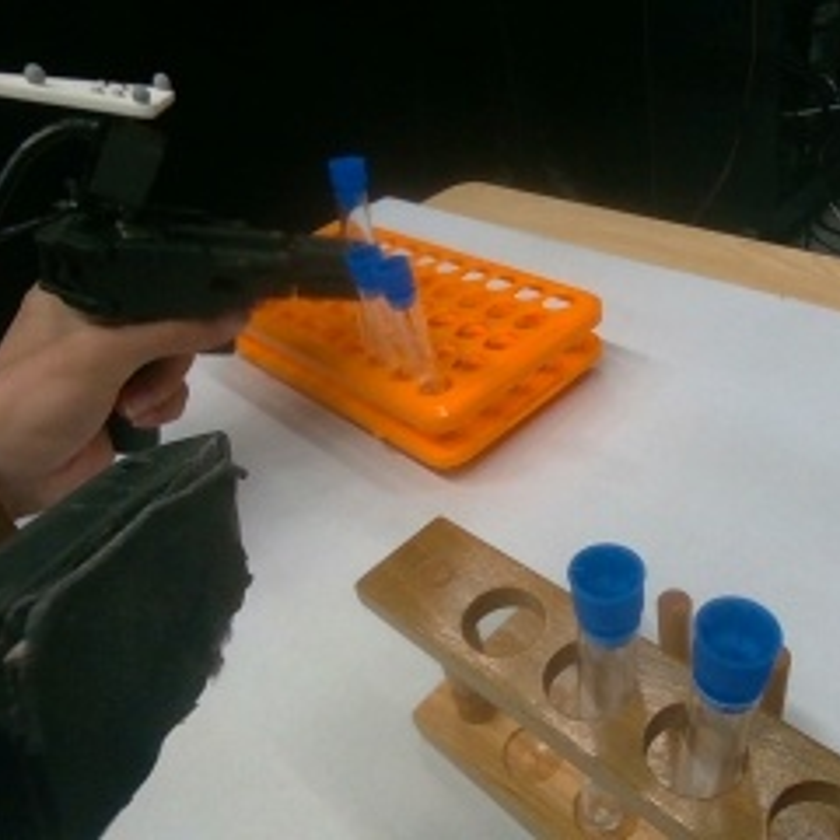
What's the as-the-crow-flies distance from the wooden peg rack seen at (x=456, y=596) to the blue cap seen at (x=607, y=568)? In cm, please.
Answer: 6.4 centimeters
How wide do my fingers need to spread to hold the blue cap seen at (x=607, y=568)? In cm, please.
Answer: 1.4 centimeters
From the image, estimate how long the blue cap seen at (x=607, y=568) really is. In cm, please.
Answer: 2.1 centimeters
I need to know which is nearer the camera, the blue cap seen at (x=607, y=568) or the wooden peg rack.
Answer: The blue cap
